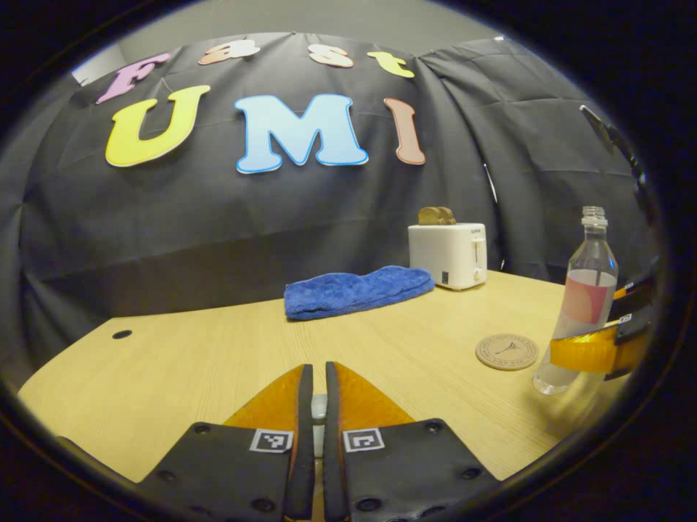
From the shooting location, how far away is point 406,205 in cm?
72.3

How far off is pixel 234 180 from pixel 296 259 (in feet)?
0.966

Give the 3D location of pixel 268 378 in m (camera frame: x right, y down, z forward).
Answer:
(-0.097, 0.173, 0.249)

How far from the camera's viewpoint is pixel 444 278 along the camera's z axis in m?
0.563

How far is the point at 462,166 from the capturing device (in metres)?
0.814

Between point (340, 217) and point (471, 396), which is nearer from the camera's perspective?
point (471, 396)

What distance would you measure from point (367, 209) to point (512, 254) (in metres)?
0.664

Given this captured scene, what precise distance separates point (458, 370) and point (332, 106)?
0.810 meters

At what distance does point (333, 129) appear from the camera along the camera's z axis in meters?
0.594

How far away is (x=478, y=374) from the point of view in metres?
0.217

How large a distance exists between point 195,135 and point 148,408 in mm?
708

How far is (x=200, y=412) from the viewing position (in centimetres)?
16.2

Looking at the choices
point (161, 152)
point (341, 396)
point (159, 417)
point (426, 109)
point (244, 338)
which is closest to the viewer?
point (341, 396)

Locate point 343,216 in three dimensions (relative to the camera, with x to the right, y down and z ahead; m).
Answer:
(-0.011, -0.142, 0.641)

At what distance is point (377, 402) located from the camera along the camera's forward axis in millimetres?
88

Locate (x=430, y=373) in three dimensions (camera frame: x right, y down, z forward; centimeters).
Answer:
(10.5, 15.2, 24.0)

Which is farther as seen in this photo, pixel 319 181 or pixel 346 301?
pixel 319 181

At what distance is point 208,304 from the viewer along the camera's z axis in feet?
1.746

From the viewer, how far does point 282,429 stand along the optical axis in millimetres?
65

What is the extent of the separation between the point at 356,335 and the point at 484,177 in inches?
36.63

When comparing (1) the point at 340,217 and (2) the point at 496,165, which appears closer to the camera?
(1) the point at 340,217

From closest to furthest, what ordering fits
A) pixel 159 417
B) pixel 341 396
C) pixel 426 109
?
pixel 341 396 → pixel 159 417 → pixel 426 109

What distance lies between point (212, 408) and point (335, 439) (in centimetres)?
21.7
